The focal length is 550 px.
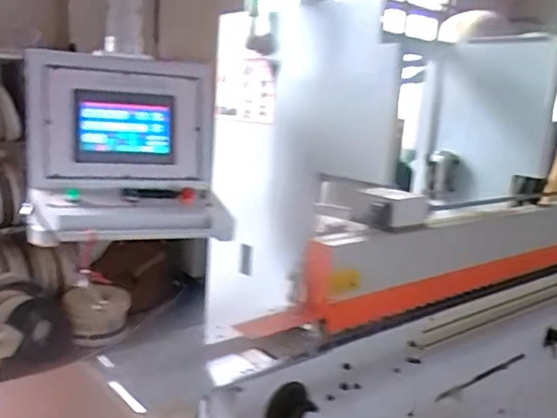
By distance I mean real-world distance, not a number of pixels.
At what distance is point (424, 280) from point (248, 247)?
0.60 metres

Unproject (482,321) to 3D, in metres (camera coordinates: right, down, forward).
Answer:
(0.653, 0.360, 1.789)

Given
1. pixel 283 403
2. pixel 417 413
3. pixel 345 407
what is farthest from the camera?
pixel 417 413

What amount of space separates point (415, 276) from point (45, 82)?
1.10m

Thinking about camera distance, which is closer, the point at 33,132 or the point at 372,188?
the point at 33,132

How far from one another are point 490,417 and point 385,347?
0.74 metres

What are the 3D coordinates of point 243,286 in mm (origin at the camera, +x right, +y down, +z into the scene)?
(-123, 269, 1902)

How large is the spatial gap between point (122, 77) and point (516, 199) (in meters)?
1.36

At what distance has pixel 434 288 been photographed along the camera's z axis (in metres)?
1.57

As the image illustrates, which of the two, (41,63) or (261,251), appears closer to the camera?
(41,63)

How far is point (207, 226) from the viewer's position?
131.6 cm

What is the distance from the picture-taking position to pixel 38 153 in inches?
52.98

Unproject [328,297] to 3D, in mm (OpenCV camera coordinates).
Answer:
(119, 211, 1309)

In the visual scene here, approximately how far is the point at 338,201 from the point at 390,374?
1.21m

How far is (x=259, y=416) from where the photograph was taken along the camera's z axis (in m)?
1.22

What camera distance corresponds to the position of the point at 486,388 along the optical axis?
1.87 meters

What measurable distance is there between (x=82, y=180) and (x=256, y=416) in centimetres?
70.6

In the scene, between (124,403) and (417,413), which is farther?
(417,413)

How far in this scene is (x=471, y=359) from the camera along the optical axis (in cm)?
177.8

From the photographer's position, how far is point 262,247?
1863 millimetres

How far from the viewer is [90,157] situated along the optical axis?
1395mm

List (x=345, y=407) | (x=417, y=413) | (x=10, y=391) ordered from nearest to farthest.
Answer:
(x=10, y=391) < (x=345, y=407) < (x=417, y=413)

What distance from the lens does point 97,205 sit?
4.302 feet
